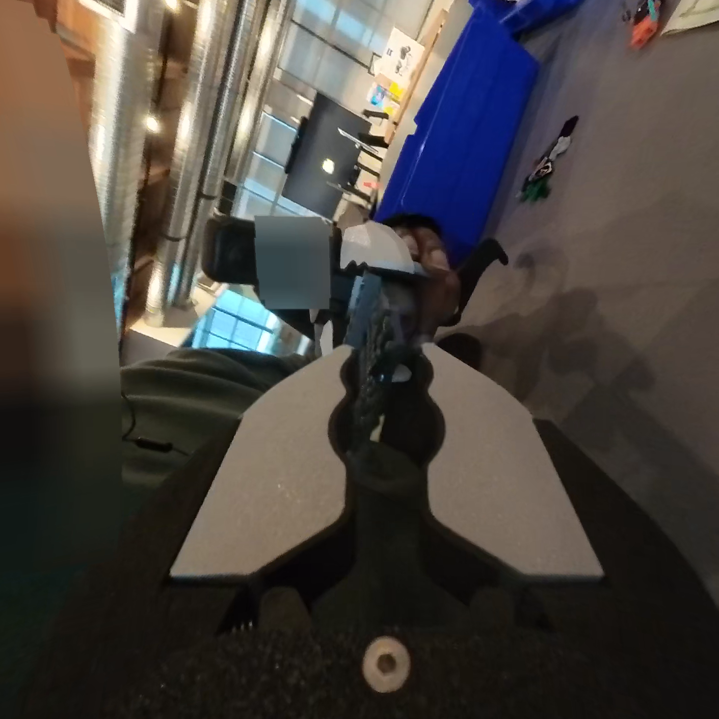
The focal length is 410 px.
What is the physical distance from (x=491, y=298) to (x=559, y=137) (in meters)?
0.155

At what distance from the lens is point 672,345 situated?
177mm

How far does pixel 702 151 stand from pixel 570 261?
0.292ft

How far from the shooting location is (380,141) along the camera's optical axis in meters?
3.161

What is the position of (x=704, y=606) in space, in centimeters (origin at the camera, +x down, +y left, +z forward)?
(3.6, -5.0, 5.4)

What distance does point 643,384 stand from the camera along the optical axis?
0.182 metres

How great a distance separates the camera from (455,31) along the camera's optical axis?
1.179 meters

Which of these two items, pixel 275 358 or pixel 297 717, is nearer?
pixel 297 717

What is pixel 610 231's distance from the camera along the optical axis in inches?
9.89

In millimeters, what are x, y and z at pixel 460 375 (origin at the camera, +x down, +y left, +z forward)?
(4, -27, 108)

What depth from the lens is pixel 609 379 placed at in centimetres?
20.4

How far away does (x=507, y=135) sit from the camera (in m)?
0.489

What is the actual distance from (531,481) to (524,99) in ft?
1.873

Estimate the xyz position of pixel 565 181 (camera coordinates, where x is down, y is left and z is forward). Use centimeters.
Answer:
(-14.6, -17.1, 33.4)

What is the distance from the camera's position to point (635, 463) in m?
0.170

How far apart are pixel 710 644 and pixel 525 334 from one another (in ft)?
0.872

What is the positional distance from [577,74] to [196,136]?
541.4cm

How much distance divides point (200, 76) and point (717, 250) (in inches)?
218.77

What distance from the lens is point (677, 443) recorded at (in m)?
0.156

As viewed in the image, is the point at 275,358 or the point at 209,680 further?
the point at 275,358
